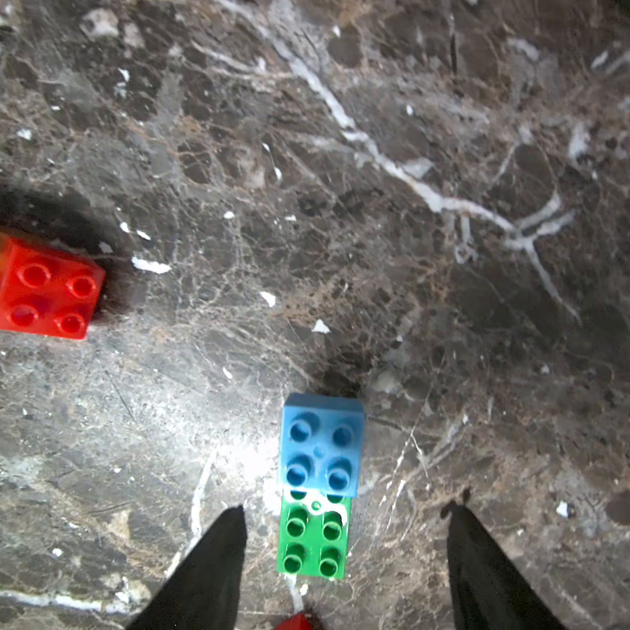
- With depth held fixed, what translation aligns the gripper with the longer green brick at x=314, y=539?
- Left: 1.3 cm, down: 6.1 cm
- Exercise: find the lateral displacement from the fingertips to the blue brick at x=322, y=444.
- Left: 0.8 cm
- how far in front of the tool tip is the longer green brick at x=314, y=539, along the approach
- 3.7 cm
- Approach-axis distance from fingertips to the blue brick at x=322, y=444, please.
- 4.0 cm
